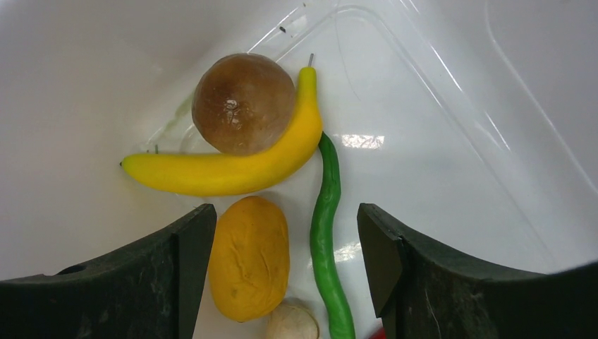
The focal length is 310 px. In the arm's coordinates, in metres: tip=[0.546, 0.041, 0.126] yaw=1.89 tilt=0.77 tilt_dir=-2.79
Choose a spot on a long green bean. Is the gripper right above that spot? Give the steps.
Long green bean: pixel (326, 233)
Going straight down, the gripper lands at: (295, 180)
Error right in the image ≈ 0.025 m
Error up in the image ≈ -0.039 m
Image right, in the arm's axes = (cos(yaw), sin(yaw)) = (cos(1.89), sin(1.89)) = (-0.314, 0.949)
Image up, in the arm's axes = (-sin(yaw), cos(yaw)) = (-0.949, -0.314)
Move = error right × image right + error up × image up = 0.025 × (-0.314, 0.949) + (-0.039) × (-0.949, -0.314) = (0.029, 0.036) m
Goal = tip + move = (0.546, 0.041) + (0.029, 0.036) = (0.575, 0.077) m
Length of the move = √(0.029² + 0.036²) = 0.046 m
Lined up (within 0.02 m)? 0.046 ≥ 0.02, so no
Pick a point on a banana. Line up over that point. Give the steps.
Banana: pixel (226, 169)
Going straight down, the gripper lands at: (295, 180)
Error right in the image ≈ -0.048 m
Error up in the image ≈ 0.013 m
Image right, in the arm's axes = (cos(yaw), sin(yaw)) = (cos(1.89), sin(1.89)) = (-0.314, 0.949)
Image up, in the arm's axes = (-sin(yaw), cos(yaw)) = (-0.949, -0.314)
Move = error right × image right + error up × image up = -0.048 × (-0.314, 0.949) + 0.013 × (-0.949, -0.314) = (0.003, -0.050) m
Goal = tip + move = (0.546, 0.041) + (0.003, -0.050) = (0.549, -0.009) m
Length of the move = √(0.003² + (-0.050)²) = 0.050 m
Lined up before the move (within 0.02 m)? 0.050 ≥ 0.02, so no
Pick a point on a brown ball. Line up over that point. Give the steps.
Brown ball: pixel (243, 102)
Going straight down, the gripper lands at: (295, 180)
Error right in the image ≈ -0.031 m
Error up in the image ≈ 0.057 m
Image right, in the arm's axes = (cos(yaw), sin(yaw)) = (cos(1.89), sin(1.89)) = (-0.314, 0.949)
Image up, in the arm's axes = (-sin(yaw), cos(yaw)) = (-0.949, -0.314)
Move = error right × image right + error up × image up = -0.031 × (-0.314, 0.949) + 0.057 × (-0.949, -0.314) = (-0.044, -0.047) m
Goal = tip + move = (0.546, 0.041) + (-0.044, -0.047) = (0.502, -0.006) m
Length of the move = √((-0.044)² + (-0.047)²) = 0.064 m
Lined up before the move (within 0.02 m)? 0.064 ≥ 0.02, so no
